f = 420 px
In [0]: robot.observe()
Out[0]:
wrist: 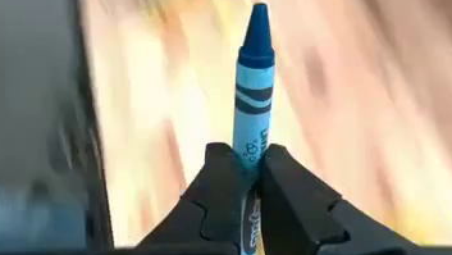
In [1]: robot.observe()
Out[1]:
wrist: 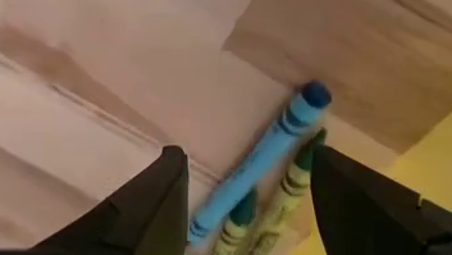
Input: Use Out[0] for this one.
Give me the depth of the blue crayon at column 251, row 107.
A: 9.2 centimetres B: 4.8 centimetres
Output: A
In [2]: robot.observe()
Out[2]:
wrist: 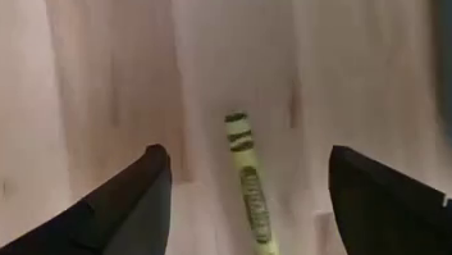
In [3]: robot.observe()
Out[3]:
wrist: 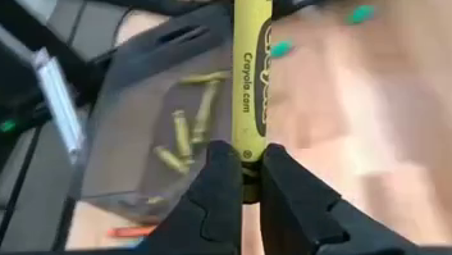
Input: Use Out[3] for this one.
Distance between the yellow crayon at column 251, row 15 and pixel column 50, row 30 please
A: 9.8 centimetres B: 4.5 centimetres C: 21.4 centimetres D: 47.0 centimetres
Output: D
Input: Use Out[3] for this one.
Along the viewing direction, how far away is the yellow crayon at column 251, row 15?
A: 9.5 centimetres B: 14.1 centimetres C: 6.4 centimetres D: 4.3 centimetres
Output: A
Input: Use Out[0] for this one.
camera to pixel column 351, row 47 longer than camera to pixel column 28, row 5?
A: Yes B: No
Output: B
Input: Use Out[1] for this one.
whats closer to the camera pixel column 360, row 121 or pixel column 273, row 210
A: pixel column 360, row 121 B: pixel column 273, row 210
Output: A
